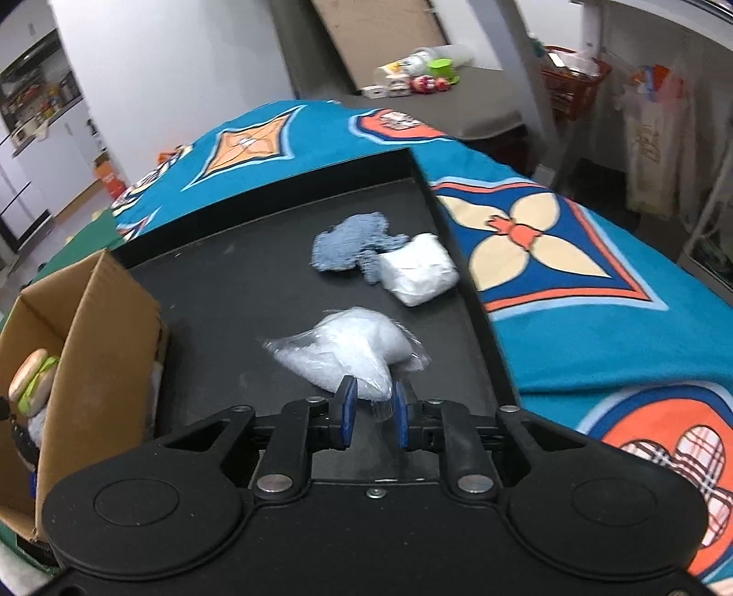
What's the depth of the black tray located at x=238, y=284 in this frame in inches? Answer in a sentence. In camera coordinates, the black tray located at x=238, y=284 has a depth of 10.2 in.
Report the depth value at the open cardboard box located at x=106, y=348. Give it in inches. Answer in a sentence. The open cardboard box located at x=106, y=348 lies at roughly 6.1 in from the camera.
Compute the norm of the vector from the black tray located at x=238, y=284 to the surface at x=150, y=210. Give it in inches. Answer in a sentence. Going straight from the black tray located at x=238, y=284 to the surface at x=150, y=210 covers 11.3 in.
Is the patterned blue blanket located at x=573, y=330 further away from the camera than the surface at x=278, y=229? True or false? False.
Estimate the distance from the camera to the surface at x=495, y=261. Give it in inches. Answer in a sentence. The surface at x=495, y=261 sits 9.1 in from the camera.
From where the camera stands, is the surface at x=267, y=90 or the blue-grey knitted cloth located at x=351, y=247 closer? Answer in a sentence. The surface at x=267, y=90 and the blue-grey knitted cloth located at x=351, y=247 differ in depth, and the closer of them is the blue-grey knitted cloth located at x=351, y=247.
Estimate how far from the lens the surface at x=192, y=229 is. Give it in inches. Answer in a sentence. Relative to the camera, the surface at x=192, y=229 sits at a depth of 11.7 in.
